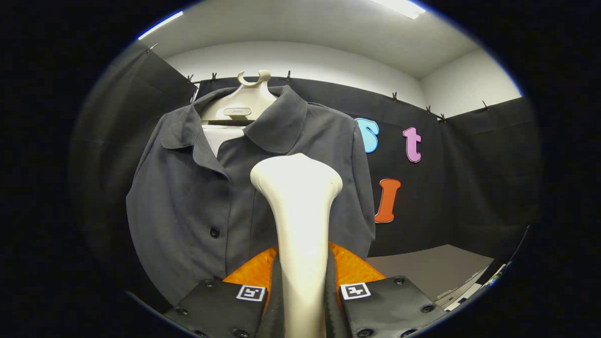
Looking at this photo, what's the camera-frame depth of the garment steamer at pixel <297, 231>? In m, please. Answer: ~0.110 m
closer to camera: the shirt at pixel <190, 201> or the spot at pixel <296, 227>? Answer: the spot at pixel <296, 227>
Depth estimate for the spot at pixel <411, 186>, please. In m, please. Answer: ~0.957 m
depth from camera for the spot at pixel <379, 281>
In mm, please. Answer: ~61 mm
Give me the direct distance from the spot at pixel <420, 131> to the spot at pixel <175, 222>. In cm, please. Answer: ~152.0 cm
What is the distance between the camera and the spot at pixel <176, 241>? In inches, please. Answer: ~7.0 in
